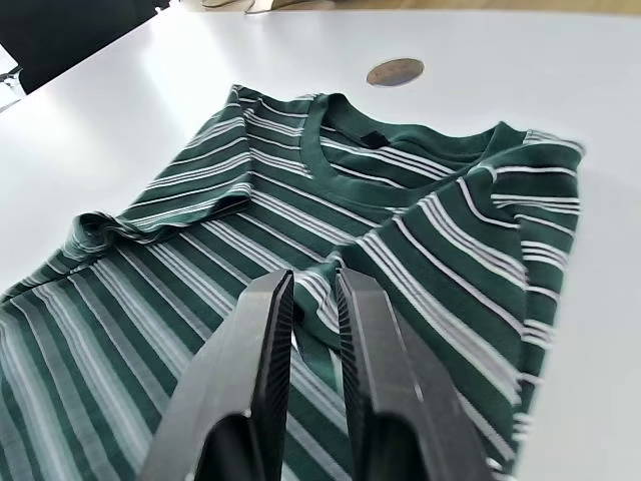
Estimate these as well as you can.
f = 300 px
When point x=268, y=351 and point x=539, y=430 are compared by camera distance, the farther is point x=539, y=430.
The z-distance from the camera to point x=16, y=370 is 19.0 cm.
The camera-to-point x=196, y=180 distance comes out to 25.9 cm.
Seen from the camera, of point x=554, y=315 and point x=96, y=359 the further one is point x=96, y=359.
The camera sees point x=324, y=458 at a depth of 12.1 cm.
